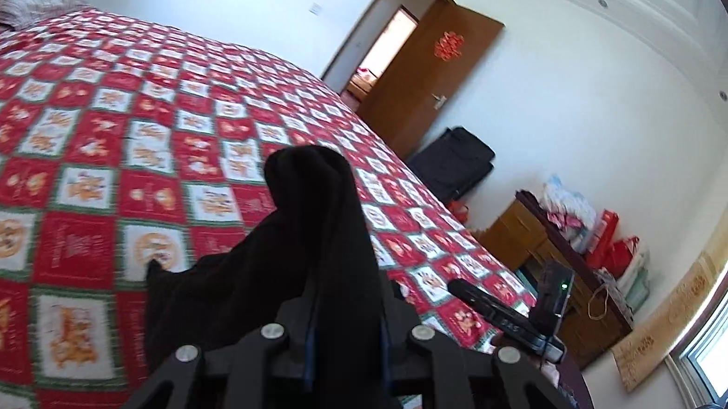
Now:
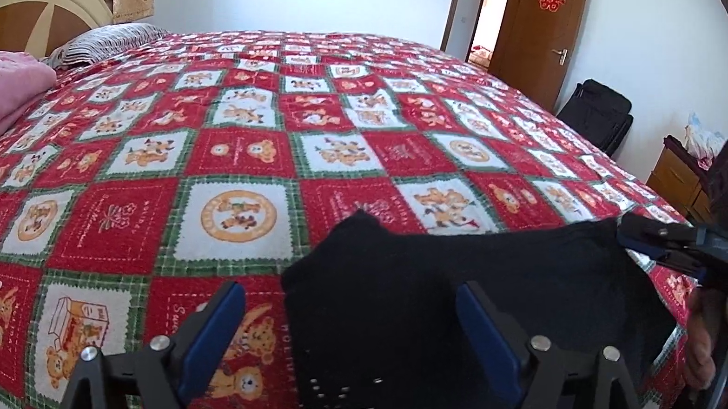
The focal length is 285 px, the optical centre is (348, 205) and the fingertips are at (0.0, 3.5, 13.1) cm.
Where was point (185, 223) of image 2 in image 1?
[126, 255]
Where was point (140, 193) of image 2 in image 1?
[90, 227]
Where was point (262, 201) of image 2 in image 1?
[169, 242]
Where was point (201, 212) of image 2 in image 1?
[134, 248]
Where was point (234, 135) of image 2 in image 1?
[144, 179]
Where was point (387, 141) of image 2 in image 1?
[247, 194]
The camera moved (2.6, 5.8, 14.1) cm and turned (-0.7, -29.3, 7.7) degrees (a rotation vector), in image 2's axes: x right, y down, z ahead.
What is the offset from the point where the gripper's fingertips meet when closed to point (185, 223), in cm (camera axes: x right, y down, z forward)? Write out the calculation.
Same point in image 1: (126, 255)
Lens distortion: too large to triangulate
Depth ≈ 16.5 cm
Right of the camera ≈ -10.7 cm
Down from the camera ≈ 1.2 cm
Offset = (right, down, depth) − fingertips = (-10.7, 1.2, 16.5) − (0.0, 3.5, 13.1) = (-10.7, -2.3, 3.4) cm
Would the fingertips close on that exact spot? no
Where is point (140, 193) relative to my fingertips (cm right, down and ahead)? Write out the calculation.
Same point in image 1: (90, 227)
Lens distortion: too large to triangulate
Depth ≈ 17.7 cm
Right of the camera ≈ -16.1 cm
Down from the camera ≈ -0.9 cm
Offset = (right, down, depth) − fingertips = (-16.1, -0.9, 17.7) − (0.0, 3.5, 13.1) = (-16.1, -4.4, 4.6) cm
Would the fingertips close on that exact spot? no
